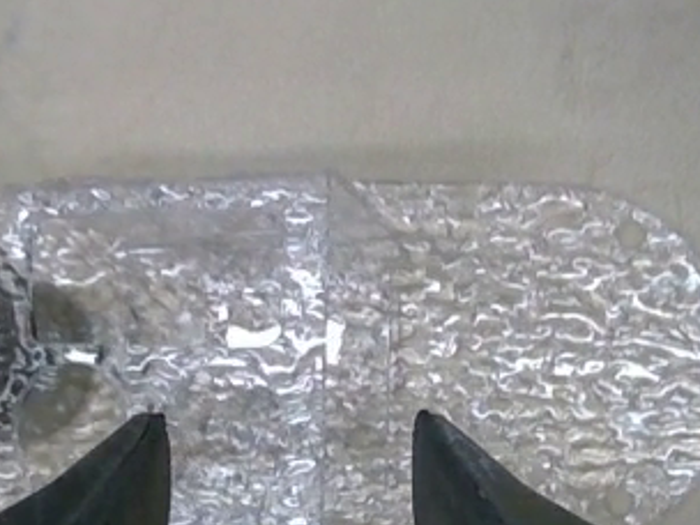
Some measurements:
Prompt: what's the gap in depth from the tray at (510,337) to pixel (176,79)
[centimeters]
Response: Taking the tray at (510,337) as the reference, pixel (176,79) is farther away by 4.8cm.

Prompt: what's the gap in depth from pixel (565,498) to pixel (123,102)
[centimeters]
Response: Taking pixel (565,498) as the reference, pixel (123,102) is farther away by 6.5cm.

Prompt: what's the gap in depth from pixel (116,463) to pixel (586,387)
[centimeters]
Response: Taking pixel (116,463) as the reference, pixel (586,387) is farther away by 17.6cm.

